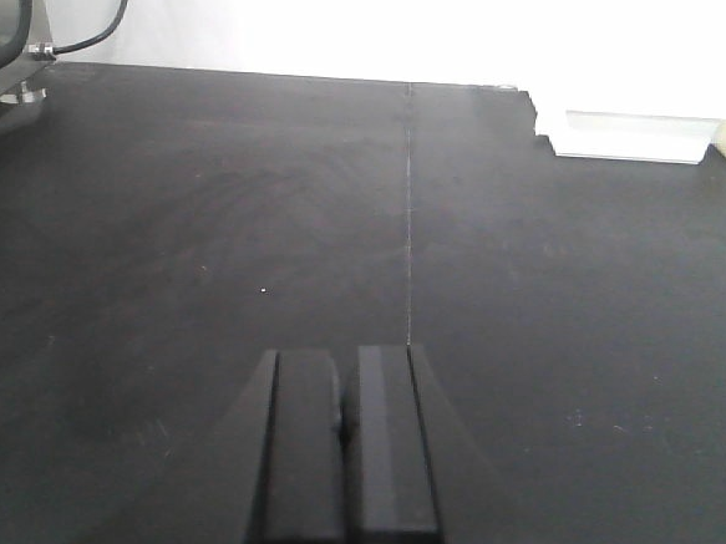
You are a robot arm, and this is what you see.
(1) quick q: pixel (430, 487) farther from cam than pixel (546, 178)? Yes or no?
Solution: No
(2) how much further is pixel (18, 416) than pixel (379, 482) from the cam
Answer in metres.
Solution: 0.218 m
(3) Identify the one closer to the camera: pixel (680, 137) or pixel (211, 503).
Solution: Pixel (211, 503)
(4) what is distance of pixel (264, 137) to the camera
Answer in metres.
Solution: 0.592 m
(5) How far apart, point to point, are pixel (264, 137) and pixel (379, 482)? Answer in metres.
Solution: 0.546 m
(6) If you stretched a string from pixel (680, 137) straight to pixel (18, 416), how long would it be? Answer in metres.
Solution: 0.556 m
